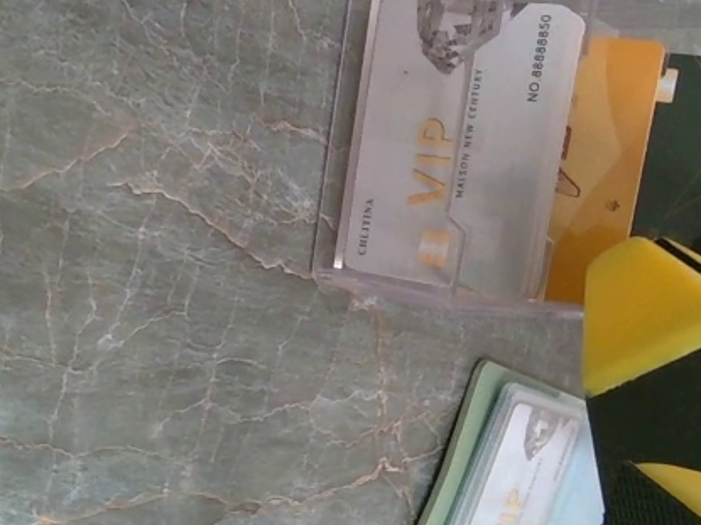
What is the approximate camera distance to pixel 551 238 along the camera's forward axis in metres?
0.224

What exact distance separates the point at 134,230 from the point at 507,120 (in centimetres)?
11.3

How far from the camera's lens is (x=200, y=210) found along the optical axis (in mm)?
190

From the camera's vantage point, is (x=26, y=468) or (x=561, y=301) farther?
(x=561, y=301)

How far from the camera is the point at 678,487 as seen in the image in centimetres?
8.6

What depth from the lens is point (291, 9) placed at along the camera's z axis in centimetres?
19.7

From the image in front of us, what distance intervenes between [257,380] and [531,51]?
130 mm

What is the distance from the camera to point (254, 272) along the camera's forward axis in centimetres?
20.6

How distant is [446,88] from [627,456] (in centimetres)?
11.2

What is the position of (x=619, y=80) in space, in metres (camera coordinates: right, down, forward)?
(0.084, -0.057, 0.217)

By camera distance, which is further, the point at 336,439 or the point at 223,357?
the point at 336,439

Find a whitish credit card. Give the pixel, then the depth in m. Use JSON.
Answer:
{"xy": [510, 500], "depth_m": 0.294}

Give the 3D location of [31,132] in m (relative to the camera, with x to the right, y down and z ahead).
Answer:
(-0.080, -0.033, 0.157)

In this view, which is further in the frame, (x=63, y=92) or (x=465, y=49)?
(x=465, y=49)

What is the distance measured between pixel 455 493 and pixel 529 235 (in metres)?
0.129

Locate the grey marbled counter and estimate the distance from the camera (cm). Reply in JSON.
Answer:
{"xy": [44, 179], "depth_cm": 16.2}

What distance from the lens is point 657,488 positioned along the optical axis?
0.088m

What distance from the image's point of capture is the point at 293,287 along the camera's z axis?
8.53 inches

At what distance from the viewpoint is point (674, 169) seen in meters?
0.233
